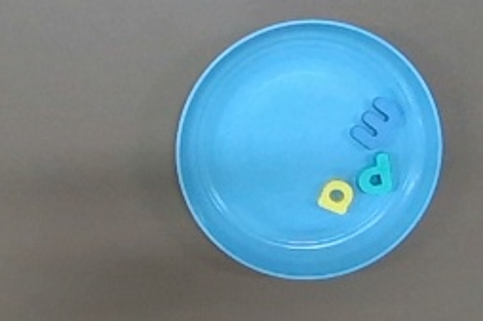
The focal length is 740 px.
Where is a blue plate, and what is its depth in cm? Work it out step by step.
Location: (297, 111)
Endpoints: (177, 149), (442, 149)
Size in pixels = 442 - 177 = 265 px
Actual size ≈ 19.6 cm
Distance from the camera = focal length × actual size / size in pixels = 740 × 19.6 / 265 = 54.7 cm
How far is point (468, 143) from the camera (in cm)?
57.0
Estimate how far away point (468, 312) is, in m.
0.59
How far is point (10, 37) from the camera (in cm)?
55.7
